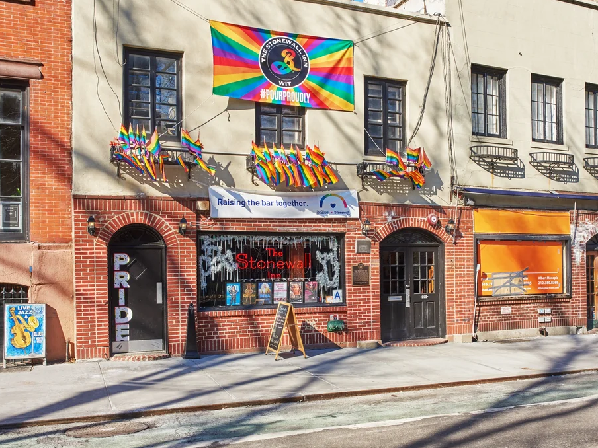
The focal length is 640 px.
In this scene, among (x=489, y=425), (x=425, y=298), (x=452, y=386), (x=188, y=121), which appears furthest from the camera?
(x=425, y=298)

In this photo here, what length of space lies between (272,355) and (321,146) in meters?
4.67

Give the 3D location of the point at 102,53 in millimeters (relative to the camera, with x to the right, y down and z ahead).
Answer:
(-3844, -3340, 12532)

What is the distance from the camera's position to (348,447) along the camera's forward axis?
7177 mm

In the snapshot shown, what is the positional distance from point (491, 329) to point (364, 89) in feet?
21.9

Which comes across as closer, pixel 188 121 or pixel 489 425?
pixel 489 425

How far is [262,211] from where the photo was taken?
13664 mm

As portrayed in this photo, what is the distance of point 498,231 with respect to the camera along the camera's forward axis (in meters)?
16.2

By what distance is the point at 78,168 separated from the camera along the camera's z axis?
12241 millimetres

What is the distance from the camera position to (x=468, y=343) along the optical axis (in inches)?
605

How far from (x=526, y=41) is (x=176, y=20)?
932 centimetres

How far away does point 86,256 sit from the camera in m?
12.2

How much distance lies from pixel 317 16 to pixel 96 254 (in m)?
7.18

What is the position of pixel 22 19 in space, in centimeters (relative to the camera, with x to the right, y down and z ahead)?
(-531, -394, 1233)

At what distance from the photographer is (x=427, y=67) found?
616 inches

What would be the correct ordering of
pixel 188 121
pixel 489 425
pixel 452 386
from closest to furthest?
pixel 489 425 → pixel 452 386 → pixel 188 121

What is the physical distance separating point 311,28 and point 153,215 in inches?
219

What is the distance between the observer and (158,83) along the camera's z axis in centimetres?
1311

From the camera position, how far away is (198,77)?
13287 millimetres

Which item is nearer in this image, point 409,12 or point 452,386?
point 452,386

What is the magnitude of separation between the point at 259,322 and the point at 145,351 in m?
2.42

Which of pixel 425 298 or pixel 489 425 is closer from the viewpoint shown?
pixel 489 425

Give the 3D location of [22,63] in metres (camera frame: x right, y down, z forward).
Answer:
(-5.27, -3.08, 12.23)
